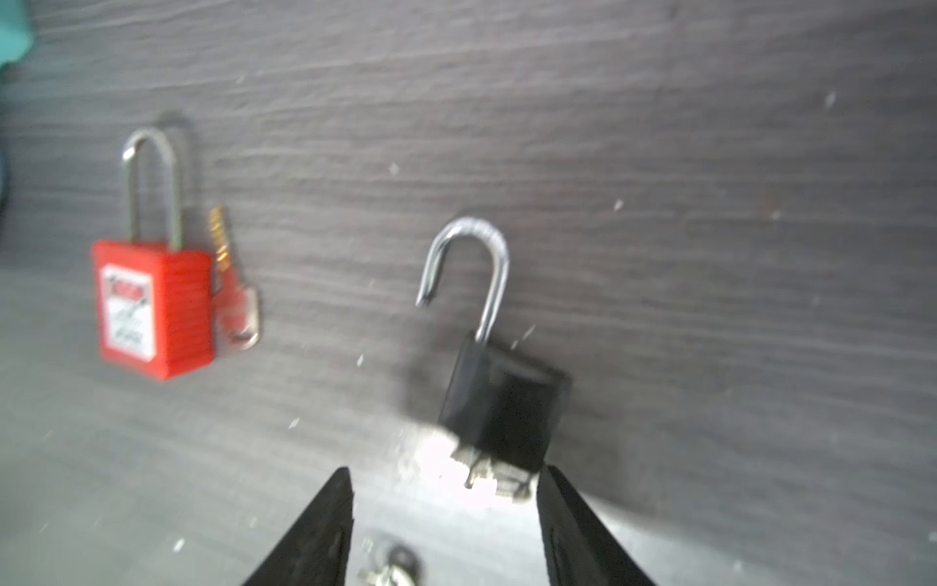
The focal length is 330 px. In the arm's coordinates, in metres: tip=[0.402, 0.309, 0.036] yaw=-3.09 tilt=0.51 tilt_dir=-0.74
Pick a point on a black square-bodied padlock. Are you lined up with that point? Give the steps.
Black square-bodied padlock: pixel (501, 406)
Where the gripper would land: (457, 460)
Gap right in the picture ≈ 0.015 m
Gap up in the picture ≈ 0.022 m
Picture right, in the arm's axes = (cos(yaw), sin(yaw)) = (cos(-3.09), sin(-3.09)) = (-0.999, -0.052)
Picture up, in the arm's axes = (-sin(yaw), cos(yaw)) = (0.052, -0.999)
Move = gap right · picture right + gap up · picture up = 0.015 · (-0.999, -0.052) + 0.022 · (0.052, -0.999) = (-0.014, -0.023) m
Goal = tip + move = (0.402, 0.309) + (-0.014, -0.023) = (0.388, 0.286) m
Distance to move = √((-0.014)² + (-0.023)²) = 0.027 m
Lined up (within 0.02 m)? 0.027 ≥ 0.02, so no
